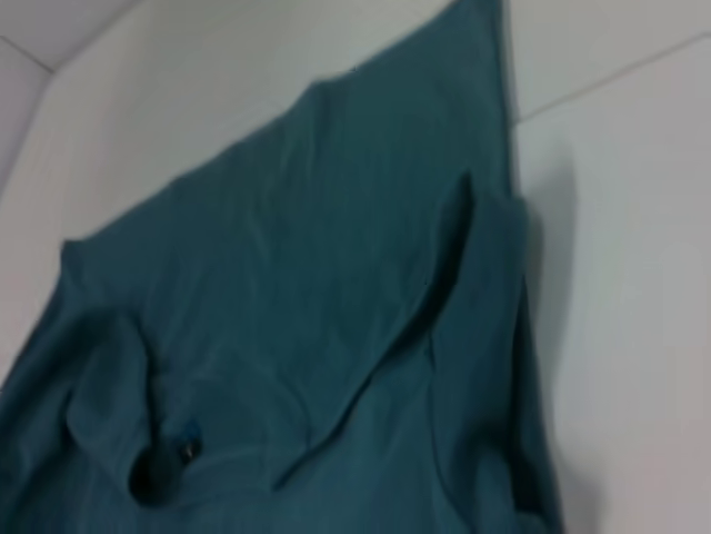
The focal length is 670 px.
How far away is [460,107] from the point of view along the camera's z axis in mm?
424

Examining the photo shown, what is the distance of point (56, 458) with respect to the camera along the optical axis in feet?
1.731

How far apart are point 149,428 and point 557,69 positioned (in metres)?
0.351

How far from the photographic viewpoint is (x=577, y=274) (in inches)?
12.44

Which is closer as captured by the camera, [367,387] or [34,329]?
[367,387]

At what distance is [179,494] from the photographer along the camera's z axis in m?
0.420

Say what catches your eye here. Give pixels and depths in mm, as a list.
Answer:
- shirt [311, 300]: 428 mm

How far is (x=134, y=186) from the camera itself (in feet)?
2.329

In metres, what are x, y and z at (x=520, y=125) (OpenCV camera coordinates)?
(0.090, -0.083, 0.385)

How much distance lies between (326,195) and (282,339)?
11.2 centimetres

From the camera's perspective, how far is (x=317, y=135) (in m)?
0.521

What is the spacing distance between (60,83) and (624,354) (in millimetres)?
1086

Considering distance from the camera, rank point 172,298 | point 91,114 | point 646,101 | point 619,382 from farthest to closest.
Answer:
point 91,114 > point 172,298 > point 646,101 > point 619,382

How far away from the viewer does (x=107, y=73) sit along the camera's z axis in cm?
97.1

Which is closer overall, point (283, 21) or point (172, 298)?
point (172, 298)

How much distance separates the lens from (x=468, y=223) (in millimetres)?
352

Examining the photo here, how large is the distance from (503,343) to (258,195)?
11.34 inches

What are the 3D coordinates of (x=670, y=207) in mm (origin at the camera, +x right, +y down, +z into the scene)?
(137, -28, 302)
